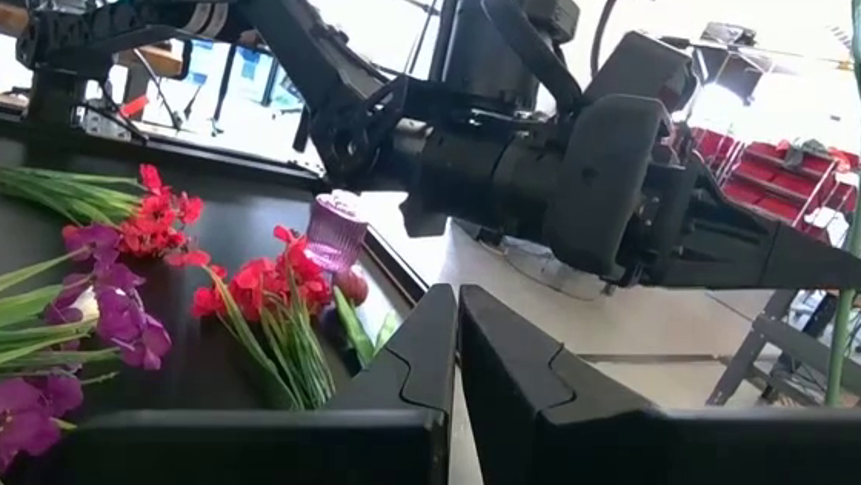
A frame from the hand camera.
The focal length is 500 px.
Input: Looking at this frame, should the TCP go left to align with the leaf at (357, 337)? (yes/no)
Output: Yes.
Input: With 40 centimetres more along my pointing direction, would I still be short of the leaf at (357, 337)? (yes/no)
Output: No.
